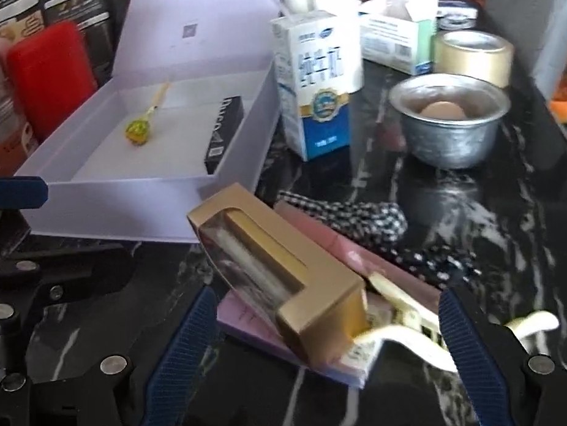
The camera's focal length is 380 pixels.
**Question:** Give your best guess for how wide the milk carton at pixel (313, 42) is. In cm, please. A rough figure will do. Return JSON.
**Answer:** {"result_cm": 6}

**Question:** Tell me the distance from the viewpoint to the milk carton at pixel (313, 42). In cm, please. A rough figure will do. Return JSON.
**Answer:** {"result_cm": 27}

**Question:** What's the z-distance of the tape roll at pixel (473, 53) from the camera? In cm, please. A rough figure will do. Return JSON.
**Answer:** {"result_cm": 40}

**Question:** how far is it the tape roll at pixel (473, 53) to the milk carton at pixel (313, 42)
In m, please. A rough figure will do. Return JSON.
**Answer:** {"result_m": 0.22}

